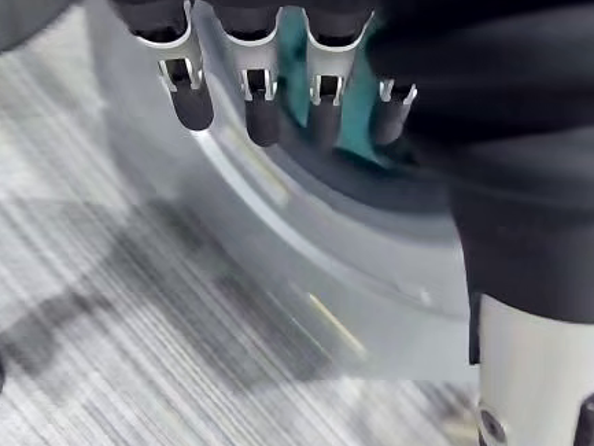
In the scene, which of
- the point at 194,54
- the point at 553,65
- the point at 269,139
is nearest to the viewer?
the point at 553,65

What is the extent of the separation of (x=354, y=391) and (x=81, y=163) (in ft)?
1.751

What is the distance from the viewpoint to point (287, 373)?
64.8 cm

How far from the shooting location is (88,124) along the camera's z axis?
2.103 ft

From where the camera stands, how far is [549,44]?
0.179ft

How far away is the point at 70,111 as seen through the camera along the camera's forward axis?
2.095 ft

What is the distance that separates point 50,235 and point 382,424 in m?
0.562

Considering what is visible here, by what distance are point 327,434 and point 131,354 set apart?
1.004ft

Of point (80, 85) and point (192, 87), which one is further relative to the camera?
point (80, 85)

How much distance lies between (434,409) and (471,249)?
67.1 centimetres

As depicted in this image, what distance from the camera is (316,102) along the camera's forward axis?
161 millimetres

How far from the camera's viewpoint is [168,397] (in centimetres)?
60.7

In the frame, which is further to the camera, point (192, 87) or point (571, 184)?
point (192, 87)

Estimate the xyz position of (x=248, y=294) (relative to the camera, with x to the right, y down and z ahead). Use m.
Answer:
(-0.072, 0.108, 0.655)

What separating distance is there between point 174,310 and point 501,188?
605mm

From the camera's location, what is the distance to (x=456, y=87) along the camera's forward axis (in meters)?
0.068

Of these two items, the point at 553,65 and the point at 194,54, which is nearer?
the point at 553,65

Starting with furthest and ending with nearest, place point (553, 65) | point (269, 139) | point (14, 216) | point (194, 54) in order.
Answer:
1. point (14, 216)
2. point (269, 139)
3. point (194, 54)
4. point (553, 65)

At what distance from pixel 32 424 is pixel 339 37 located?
645 millimetres

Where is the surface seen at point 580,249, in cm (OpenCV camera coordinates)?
(6.7, 0.6, 9.1)

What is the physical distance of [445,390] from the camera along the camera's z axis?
0.700 metres

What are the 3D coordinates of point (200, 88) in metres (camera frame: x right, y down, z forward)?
(-0.035, -0.050, 0.154)

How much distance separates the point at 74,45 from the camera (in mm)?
653
